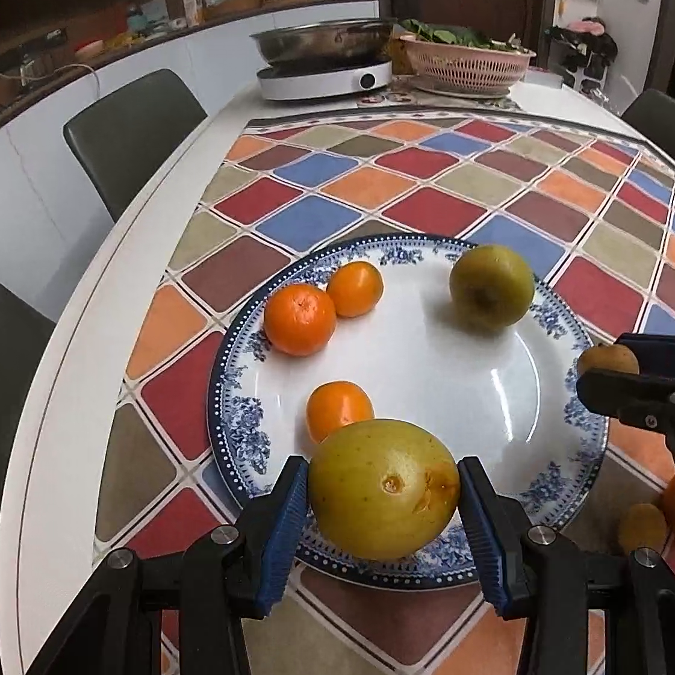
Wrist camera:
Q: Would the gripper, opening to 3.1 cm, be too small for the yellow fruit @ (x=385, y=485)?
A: yes
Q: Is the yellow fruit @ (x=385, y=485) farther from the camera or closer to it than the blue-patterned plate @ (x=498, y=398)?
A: closer
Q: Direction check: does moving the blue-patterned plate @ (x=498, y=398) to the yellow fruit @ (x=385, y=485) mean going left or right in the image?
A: left
